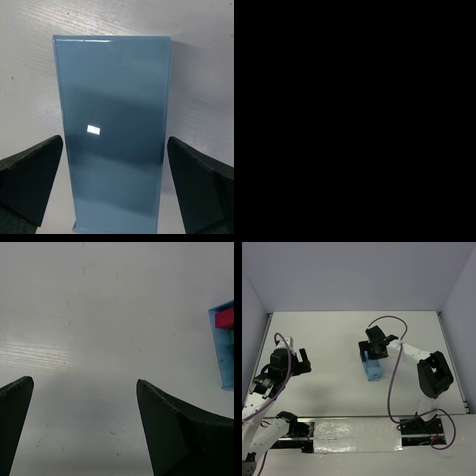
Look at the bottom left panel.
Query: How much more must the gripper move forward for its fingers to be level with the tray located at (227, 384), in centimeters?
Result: 13.0 centimeters ahead.
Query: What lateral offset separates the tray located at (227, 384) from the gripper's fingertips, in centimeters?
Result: That's 28.4 centimeters to the right.
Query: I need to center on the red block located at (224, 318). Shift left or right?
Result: I'd say right.
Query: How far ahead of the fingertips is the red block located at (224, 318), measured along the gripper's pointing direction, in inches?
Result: Looks like 8.6 inches.
